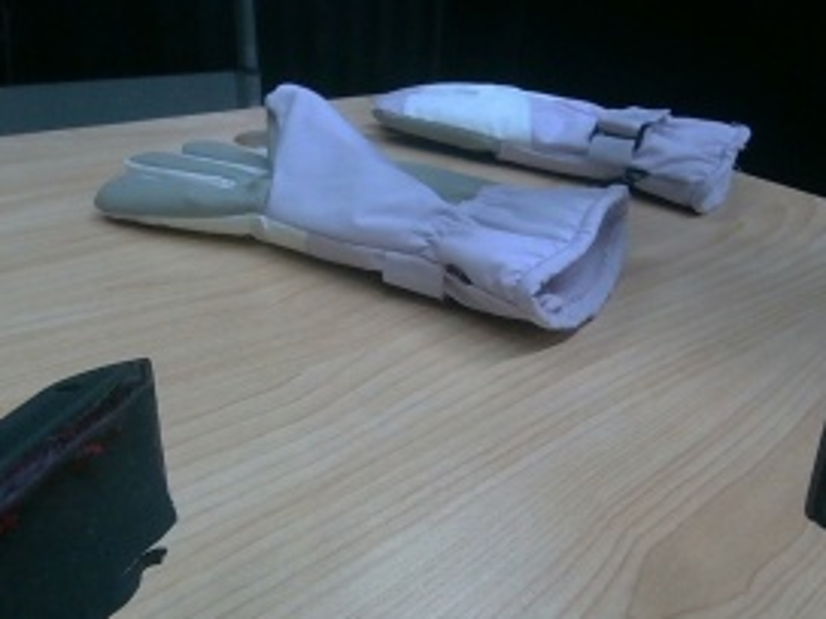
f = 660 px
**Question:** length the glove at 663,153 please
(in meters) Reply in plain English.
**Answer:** The longest measurement of the glove at 663,153 is around 0.233m.

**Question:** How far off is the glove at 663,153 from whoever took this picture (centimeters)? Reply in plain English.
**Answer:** Along the camera's viewing axis, the glove at 663,153 is 38.5cm out.

